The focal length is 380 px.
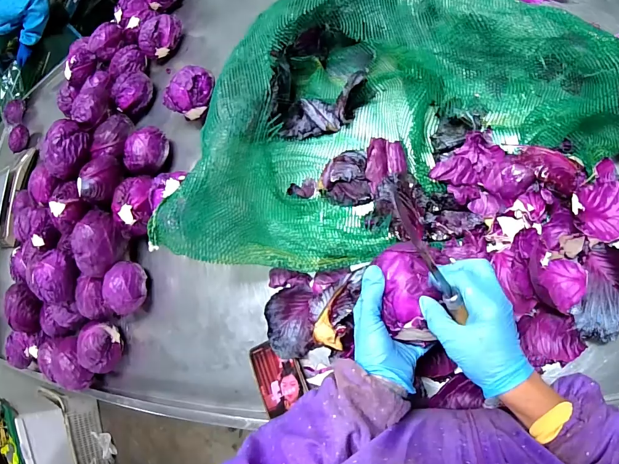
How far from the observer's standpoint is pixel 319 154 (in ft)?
2.04

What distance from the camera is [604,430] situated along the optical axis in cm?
21.9

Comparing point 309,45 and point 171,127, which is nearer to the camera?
point 309,45

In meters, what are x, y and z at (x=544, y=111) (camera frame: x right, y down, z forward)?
(0.319, -0.184, 0.448)

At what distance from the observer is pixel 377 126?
0.58 meters

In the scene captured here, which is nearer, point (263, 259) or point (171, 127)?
point (263, 259)

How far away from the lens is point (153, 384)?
2.271 ft

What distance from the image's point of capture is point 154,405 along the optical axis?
2.177ft

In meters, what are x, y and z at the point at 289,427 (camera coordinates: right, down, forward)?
(-0.031, 0.197, 0.358)

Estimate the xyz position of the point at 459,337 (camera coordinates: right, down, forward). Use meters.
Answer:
(0.129, 0.093, 0.305)

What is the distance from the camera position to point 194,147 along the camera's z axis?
73.1cm

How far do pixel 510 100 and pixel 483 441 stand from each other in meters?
0.48

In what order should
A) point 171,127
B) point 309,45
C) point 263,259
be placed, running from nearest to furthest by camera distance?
point 263,259, point 309,45, point 171,127

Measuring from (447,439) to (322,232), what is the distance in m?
0.35

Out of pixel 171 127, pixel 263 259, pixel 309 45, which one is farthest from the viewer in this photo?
pixel 171 127

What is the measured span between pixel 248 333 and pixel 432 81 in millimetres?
493

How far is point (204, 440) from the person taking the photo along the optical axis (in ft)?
4.99

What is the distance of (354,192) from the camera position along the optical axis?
1.893 ft

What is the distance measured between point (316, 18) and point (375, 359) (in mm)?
544

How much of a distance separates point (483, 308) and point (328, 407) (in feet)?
0.56

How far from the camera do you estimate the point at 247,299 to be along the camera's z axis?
62.6cm

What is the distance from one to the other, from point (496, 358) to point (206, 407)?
531 mm
